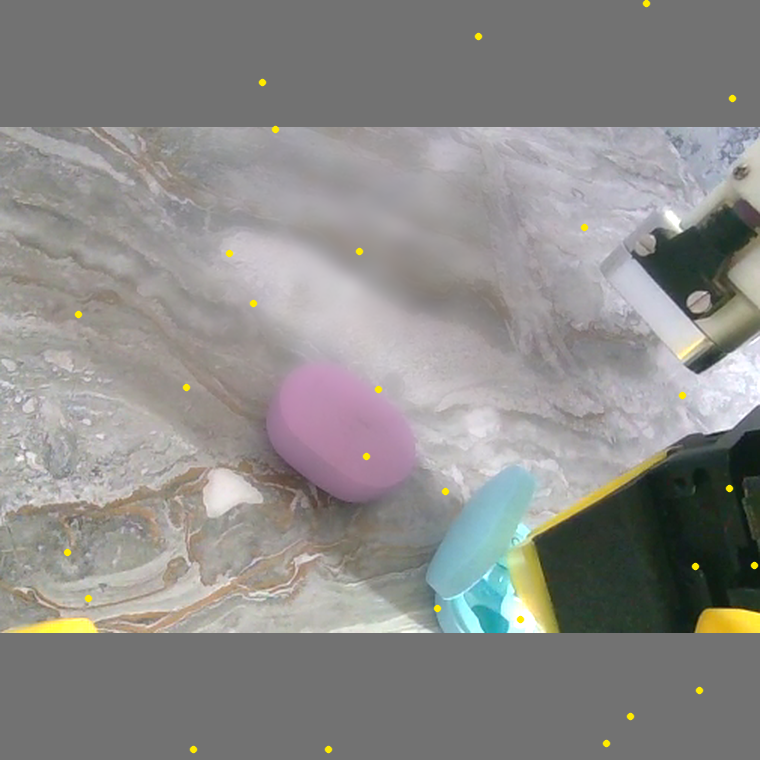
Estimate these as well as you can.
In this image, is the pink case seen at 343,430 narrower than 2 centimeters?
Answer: No
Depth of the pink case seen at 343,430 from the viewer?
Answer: 21.9 centimeters
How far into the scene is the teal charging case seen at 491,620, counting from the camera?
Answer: 22.3 centimeters
